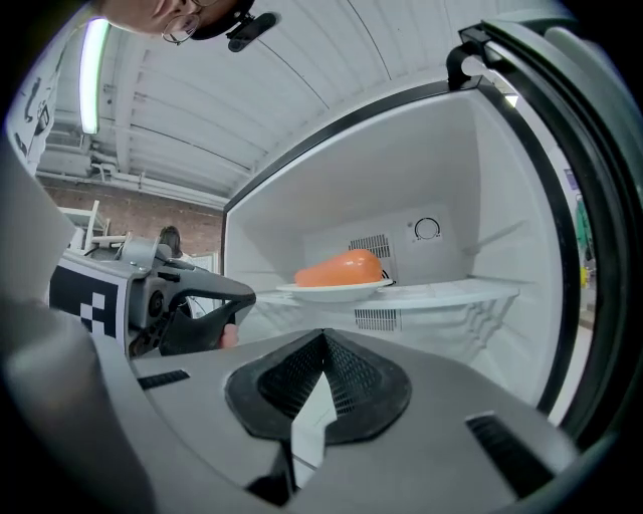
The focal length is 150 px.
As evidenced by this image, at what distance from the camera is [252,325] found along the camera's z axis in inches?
9.94

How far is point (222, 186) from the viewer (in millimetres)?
2353

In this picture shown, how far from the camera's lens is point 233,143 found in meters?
1.53

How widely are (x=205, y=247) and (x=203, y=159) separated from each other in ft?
4.59

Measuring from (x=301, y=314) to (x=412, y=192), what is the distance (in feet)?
1.13

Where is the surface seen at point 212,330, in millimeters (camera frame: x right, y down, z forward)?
(-114, 77, 126)

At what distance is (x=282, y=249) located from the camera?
0.34 metres

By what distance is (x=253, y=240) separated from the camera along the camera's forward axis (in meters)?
0.28

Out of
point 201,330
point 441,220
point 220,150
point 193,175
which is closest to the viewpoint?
point 201,330

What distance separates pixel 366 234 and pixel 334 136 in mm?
213

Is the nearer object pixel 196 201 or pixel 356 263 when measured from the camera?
pixel 356 263

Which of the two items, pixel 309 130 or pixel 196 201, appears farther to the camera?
pixel 196 201

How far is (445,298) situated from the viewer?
0.10 metres

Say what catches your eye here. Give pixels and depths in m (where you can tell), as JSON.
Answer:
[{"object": "plate", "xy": [331, 292]}, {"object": "white shelf", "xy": [457, 294]}, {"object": "round dial", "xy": [427, 230], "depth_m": 0.240}, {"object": "vent grille", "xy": [369, 245], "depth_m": 0.305}]

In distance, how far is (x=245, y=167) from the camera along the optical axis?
6.601 feet

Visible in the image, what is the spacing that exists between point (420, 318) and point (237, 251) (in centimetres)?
35.4

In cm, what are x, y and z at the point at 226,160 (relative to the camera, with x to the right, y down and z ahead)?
(-141.8, -140.1, 178.6)

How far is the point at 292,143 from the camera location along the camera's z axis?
5.002 feet
